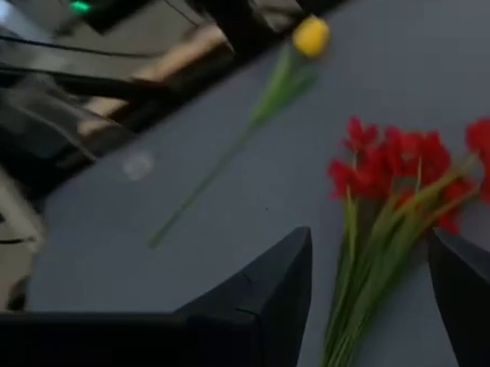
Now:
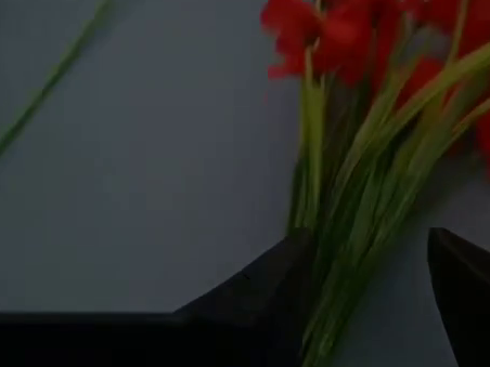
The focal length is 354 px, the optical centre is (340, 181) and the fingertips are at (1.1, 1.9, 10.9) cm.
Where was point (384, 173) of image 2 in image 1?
[385, 249]
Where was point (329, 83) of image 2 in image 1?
[362, 200]
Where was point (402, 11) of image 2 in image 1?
[393, 169]
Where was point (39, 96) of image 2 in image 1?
[190, 197]
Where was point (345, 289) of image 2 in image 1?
[362, 320]
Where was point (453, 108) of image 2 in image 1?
[420, 214]
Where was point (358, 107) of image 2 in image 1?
[374, 215]
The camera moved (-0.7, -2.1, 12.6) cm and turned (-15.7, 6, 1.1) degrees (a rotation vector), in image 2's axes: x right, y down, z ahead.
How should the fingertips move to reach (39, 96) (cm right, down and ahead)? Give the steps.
Match in image 1: (190, 197)
Lens distortion: small
With the camera's turn undone = (190, 197) rotated by (15.7, -6, -1.1) degrees = (139, 100)
Parallax in x = 139 - 39 = 100 px
Pixels from centre = 139 - 340 = -201 px
Depth = (focal length · move right - pixels from centre · move ahead) / parallax = (354 · (-0.7) - (-201) · 12.6) / 100 = (-247.8 - (-2532.6)) / 100 = 2284.8 / 100 = 22.8 cm
Right of the camera ≈ -19.7 cm
Down from the camera ≈ -5.6 cm
Offset = (right, down, depth) - fingertips = (-19.7, -5.6, 22.8) - (1.1, 1.9, 10.9) = (-20.8, -7.5, 11.9) cm
Between the fingers? no
